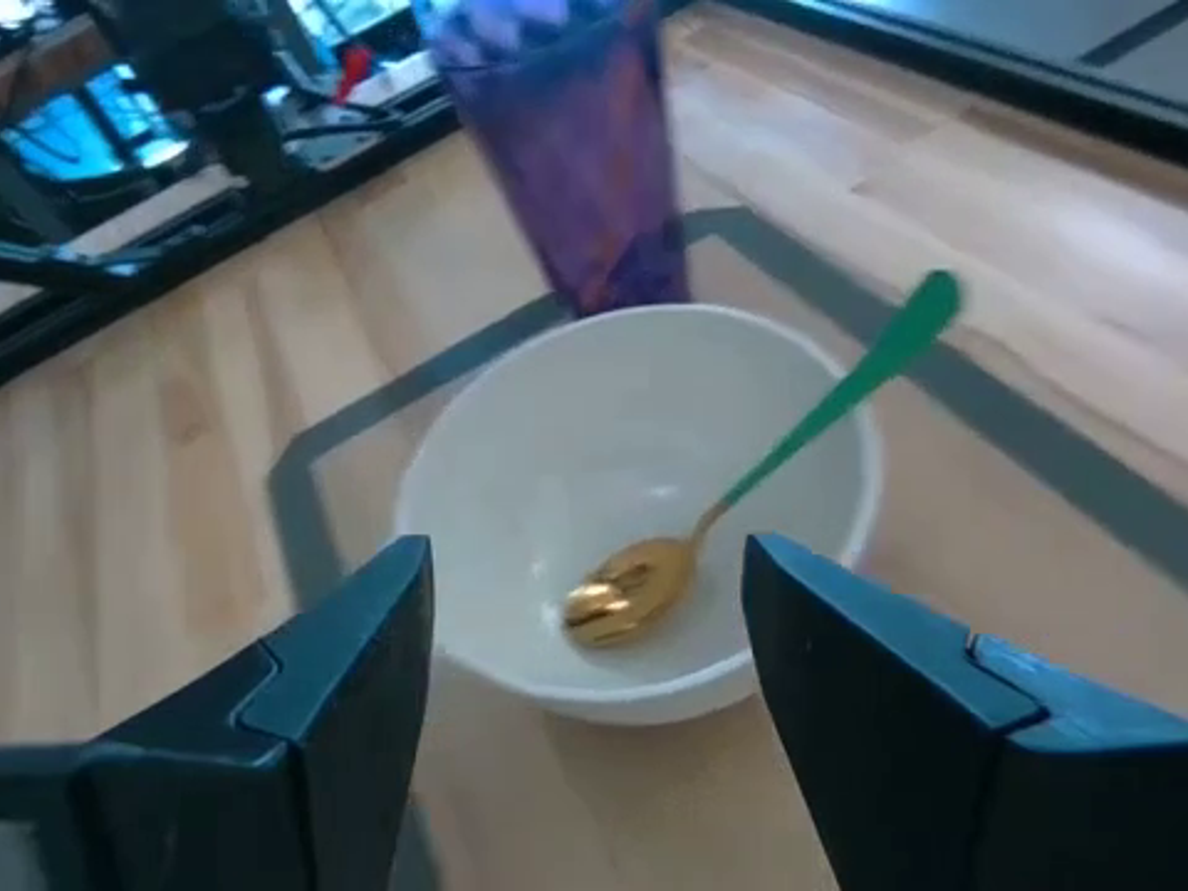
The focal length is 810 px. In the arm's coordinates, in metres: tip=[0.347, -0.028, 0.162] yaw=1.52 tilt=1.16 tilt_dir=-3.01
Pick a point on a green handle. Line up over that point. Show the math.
Green handle: at (921, 320)
Where the gripper would land: below the image
Offset right in the image: about 0.072 m
Offset up in the image: about 0.112 m
Image right, in the arm's axes = (cos(yaw), sin(yaw)) = (cos(1.52), sin(1.52)) = (0.051, 0.999)
Image up, in the arm's axes = (-sin(yaw), cos(yaw)) = (-0.999, 0.051)
Move = offset right * image right + offset up * image up = 0.072 * (0.051, 0.999) + 0.112 * (-0.999, 0.051) = (-0.108, 0.078) m
Target = tip + move = (0.347, -0.028) + (-0.108, 0.078) = (0.239, 0.050) m
Distance to move = sqrt((-0.108)^2 + 0.078^2) = 0.133 m
Already lined up (within 0.02 m)? 0.133 >= 0.02, so no
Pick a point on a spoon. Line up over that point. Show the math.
Spoon: at (637, 585)
Where the gripper would land: below the image
Offset right in the image: about -0.029 m
Offset up in the image: about 0.092 m
Image right, in the arm's axes = (cos(yaw), sin(yaw)) = (cos(1.52), sin(1.52)) = (0.051, 0.999)
Image up, in the arm's axes = (-sin(yaw), cos(yaw)) = (-0.999, 0.051)
Move = offset right * image right + offset up * image up = -0.029 * (0.051, 0.999) + 0.092 * (-0.999, 0.051) = (-0.093, -0.024) m
Target = tip + move = (0.347, -0.028) + (-0.093, -0.024) = (0.254, -0.052) m
Distance to move = sqrt((-0.093)^2 + (-0.024)^2) = 0.096 m
Already lined up (within 0.02 m)? 0.096 >= 0.02, so no
